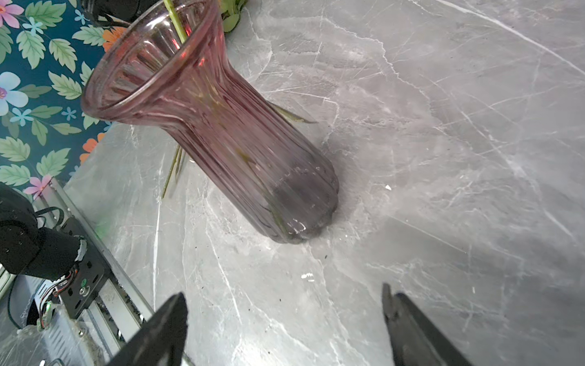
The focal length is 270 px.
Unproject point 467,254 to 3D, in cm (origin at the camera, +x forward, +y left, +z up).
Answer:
(23.0, -13.7, -5.1)

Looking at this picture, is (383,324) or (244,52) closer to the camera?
(383,324)

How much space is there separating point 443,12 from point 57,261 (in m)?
0.625

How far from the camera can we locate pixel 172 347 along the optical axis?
91 millimetres

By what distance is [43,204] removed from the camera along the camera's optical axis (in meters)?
0.608

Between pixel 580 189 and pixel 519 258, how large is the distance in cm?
6.7

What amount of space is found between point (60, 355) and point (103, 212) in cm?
20.0

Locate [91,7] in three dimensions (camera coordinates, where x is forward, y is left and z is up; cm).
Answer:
(31.8, 25.9, 21.0)

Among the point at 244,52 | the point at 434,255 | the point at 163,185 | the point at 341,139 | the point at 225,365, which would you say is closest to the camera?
the point at 434,255

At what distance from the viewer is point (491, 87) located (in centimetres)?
27.5

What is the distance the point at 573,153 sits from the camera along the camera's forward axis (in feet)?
0.740

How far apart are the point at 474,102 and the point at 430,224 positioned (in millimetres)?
127

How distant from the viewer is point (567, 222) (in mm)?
212

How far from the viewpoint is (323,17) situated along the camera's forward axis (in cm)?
44.3

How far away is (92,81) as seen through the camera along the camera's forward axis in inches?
6.12

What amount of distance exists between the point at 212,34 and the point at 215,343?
0.897ft

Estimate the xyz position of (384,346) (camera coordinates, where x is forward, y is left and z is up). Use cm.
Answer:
(22.9, -7.0, -11.6)

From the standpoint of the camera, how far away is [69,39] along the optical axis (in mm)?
585

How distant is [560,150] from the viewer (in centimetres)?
23.0

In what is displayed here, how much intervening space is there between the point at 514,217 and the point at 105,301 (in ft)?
1.553

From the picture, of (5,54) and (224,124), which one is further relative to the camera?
(5,54)

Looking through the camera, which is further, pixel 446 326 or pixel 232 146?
pixel 446 326

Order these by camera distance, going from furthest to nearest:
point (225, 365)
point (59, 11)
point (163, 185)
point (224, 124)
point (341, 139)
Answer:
point (59, 11) > point (163, 185) > point (341, 139) > point (225, 365) > point (224, 124)
